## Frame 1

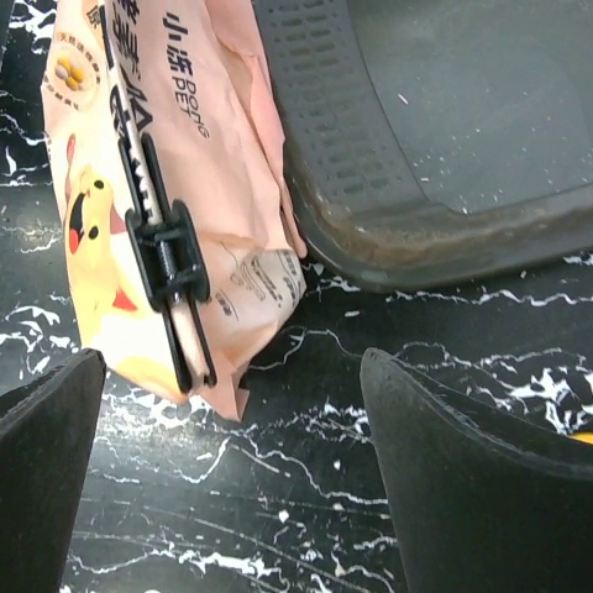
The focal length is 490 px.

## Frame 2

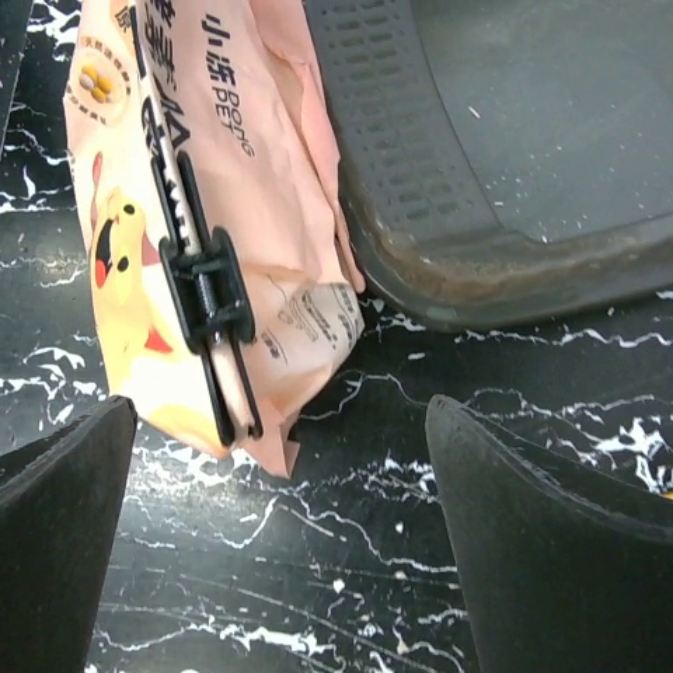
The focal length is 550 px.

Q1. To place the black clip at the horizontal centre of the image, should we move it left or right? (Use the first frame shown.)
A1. Right

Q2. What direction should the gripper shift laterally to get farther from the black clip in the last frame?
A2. Right

